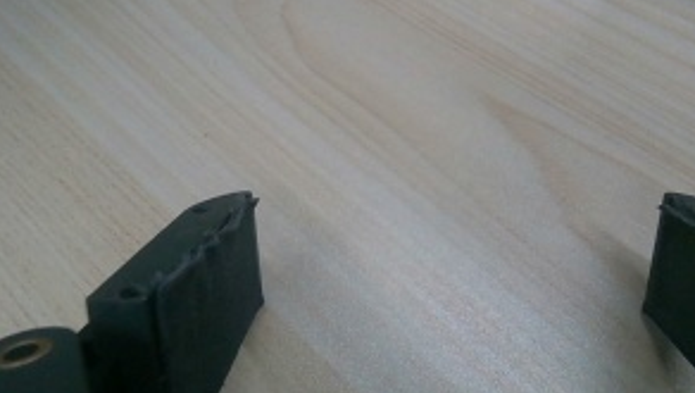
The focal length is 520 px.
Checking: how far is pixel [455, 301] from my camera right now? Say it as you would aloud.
ten centimetres

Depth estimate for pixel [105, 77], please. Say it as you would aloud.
fourteen centimetres

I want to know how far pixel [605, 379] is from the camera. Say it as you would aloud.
nine centimetres

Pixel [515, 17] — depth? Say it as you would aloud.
fourteen centimetres

